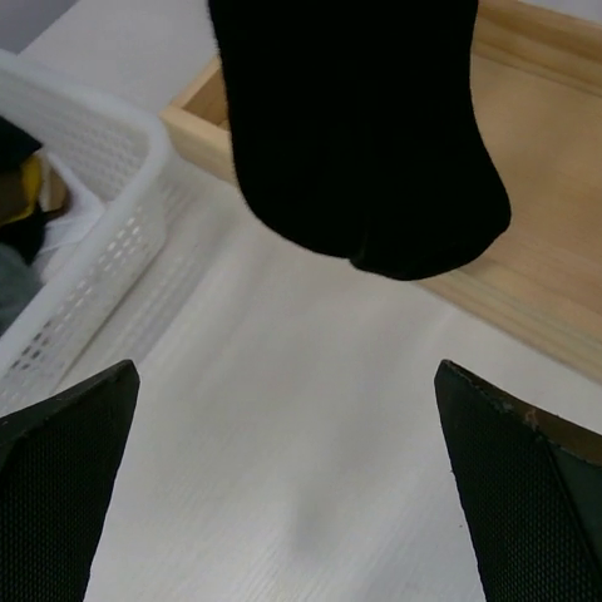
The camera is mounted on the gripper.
jaw tips to the white basket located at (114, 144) forward along the gripper's pointing direction (centimetres)	24.0
the white basket horizontal side vs hand	left
